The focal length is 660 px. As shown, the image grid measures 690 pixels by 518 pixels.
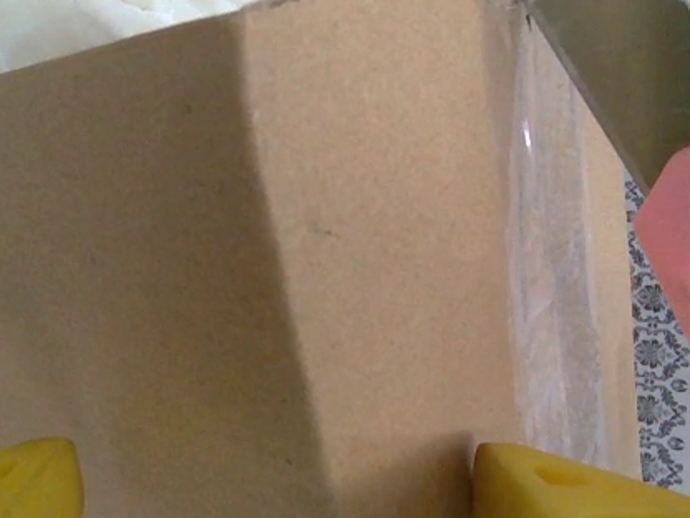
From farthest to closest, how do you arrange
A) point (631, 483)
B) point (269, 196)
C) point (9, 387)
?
1. point (9, 387)
2. point (631, 483)
3. point (269, 196)

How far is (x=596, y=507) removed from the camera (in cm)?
7.6

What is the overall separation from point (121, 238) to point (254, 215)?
0.023 metres

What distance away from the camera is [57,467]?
0.082m

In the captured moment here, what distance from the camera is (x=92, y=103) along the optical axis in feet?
0.234

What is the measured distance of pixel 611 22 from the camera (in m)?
0.103

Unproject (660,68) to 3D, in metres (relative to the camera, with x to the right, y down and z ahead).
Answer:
(0.046, -0.028, 0.100)

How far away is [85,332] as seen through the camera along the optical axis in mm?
90

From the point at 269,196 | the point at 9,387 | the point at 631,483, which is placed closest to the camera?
the point at 269,196

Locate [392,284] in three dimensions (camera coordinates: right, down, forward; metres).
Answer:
(0.005, 0.003, 0.077)

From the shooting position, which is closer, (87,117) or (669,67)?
(87,117)

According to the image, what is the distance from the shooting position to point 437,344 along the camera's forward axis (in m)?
0.086

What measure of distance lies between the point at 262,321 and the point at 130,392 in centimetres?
3.2

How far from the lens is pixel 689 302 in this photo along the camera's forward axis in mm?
104

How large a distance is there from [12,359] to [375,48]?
0.270 feet

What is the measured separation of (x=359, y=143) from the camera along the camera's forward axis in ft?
0.230

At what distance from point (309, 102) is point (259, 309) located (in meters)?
0.022

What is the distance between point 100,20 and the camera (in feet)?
0.741

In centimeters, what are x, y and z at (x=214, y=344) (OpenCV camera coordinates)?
(-1.5, 1.0, 7.4)

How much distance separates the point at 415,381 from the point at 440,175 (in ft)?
0.085

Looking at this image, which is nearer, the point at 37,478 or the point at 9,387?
the point at 37,478

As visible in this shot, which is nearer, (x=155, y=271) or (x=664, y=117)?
(x=155, y=271)

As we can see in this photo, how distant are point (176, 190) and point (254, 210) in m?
0.011
